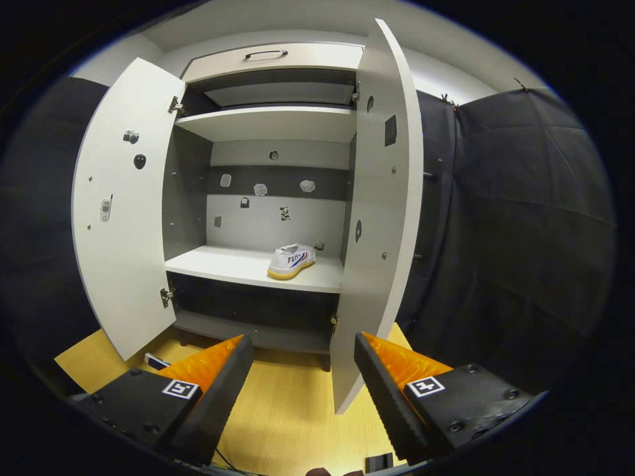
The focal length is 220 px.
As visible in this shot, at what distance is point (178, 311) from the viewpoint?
0.525 meters

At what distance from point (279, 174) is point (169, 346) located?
2.559ft

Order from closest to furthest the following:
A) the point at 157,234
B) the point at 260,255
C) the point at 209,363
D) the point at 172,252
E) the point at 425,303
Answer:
the point at 209,363 → the point at 157,234 → the point at 172,252 → the point at 260,255 → the point at 425,303

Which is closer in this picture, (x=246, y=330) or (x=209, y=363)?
(x=209, y=363)

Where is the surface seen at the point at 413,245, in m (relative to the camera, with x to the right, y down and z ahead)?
(0.092, 0.008, 0.188)

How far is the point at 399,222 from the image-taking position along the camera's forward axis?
0.196 meters

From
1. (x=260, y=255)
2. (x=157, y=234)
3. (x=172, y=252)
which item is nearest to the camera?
(x=157, y=234)

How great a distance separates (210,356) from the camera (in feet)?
0.320

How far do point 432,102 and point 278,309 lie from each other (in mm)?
1466

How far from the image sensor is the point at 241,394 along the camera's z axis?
386mm

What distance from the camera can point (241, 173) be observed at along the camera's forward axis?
0.689 m

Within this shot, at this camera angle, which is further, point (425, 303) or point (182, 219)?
point (425, 303)

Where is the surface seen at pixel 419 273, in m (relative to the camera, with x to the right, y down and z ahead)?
(0.561, 0.214, 1.052)

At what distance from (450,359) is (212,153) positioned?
1.495m

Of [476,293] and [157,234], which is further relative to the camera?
[476,293]

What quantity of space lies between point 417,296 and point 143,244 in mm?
1265

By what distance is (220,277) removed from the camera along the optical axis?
466mm

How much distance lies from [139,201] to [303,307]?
0.614 meters

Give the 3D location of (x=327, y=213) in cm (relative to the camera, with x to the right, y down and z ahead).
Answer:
(3.5, -9.3, 71.7)

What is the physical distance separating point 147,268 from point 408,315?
127.5cm

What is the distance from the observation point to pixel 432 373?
0.242 feet

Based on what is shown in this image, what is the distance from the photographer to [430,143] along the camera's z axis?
917 millimetres

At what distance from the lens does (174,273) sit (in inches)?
19.95
